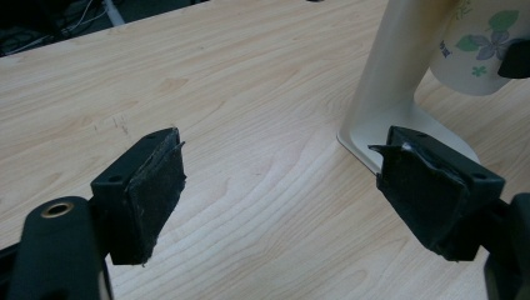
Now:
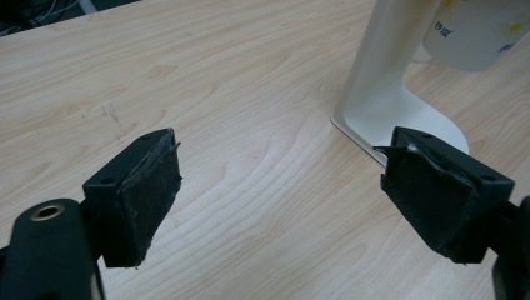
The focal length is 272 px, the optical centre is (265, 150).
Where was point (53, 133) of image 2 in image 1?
[66, 143]
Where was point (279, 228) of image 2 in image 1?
[277, 248]
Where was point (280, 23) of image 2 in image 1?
[292, 37]
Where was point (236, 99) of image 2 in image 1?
[243, 114]
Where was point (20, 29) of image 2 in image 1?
[52, 38]
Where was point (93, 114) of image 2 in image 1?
[105, 126]
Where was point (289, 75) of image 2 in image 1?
[297, 90]
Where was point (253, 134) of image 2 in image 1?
[257, 150]
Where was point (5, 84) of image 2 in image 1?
[28, 95]
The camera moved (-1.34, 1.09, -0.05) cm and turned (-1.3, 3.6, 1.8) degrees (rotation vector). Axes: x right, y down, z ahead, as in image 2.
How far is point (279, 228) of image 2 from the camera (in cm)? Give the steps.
In image 1: (277, 248)
Lens distortion: small
Corrected for the turn = (277, 248) rotated by (1.3, -3.6, -1.8) degrees = (263, 241)
Disparity in x = 263 - 279 = -16 px
Pixels from centre = 263 - 265 = -2 px
Depth = (focal length * move right - pixels from centre * move ahead) / disparity = (272 * (-1.34) - (-2) * (-0.05)) / (-16) = (-364.48 - 0.1) / (-16) = -364.58 / (-16) = 22.8 cm
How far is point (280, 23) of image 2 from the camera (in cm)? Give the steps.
In image 1: (292, 37)
Lens distortion: small
Corrected for the turn = (292, 37) rotated by (1.3, -3.6, -1.8) degrees = (271, 30)
Disparity in x = 271 - 280 = -9 px, too small to triangulate
Estimated depth ≈ 41.1 cm
